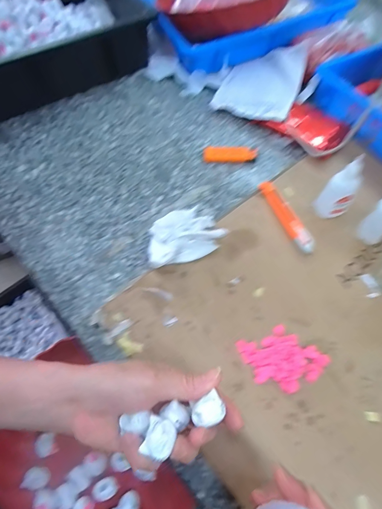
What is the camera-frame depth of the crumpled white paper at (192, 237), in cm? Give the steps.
Edge pixels: (147, 248), (227, 231)
Physical size across the view ~ 10.2 cm
Size in pixels = sqrt((227 - 147)**2 + (248 - 231)**2) = 82 px
Focal length ~ 300 px
Depth = focal length * physical size / size in pixels = 300 * 10.2 / 82 = 37.3 cm
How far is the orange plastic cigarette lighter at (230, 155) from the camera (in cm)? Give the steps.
Edge pixels: (202, 154), (257, 155)
Physical size across the view ~ 8.5 cm
Size in pixels = sqrt((257 - 202)**2 + (155 - 154)**2) = 55 px
Depth = focal length * physical size / size in pixels = 300 * 8.5 / 55 = 46.4 cm
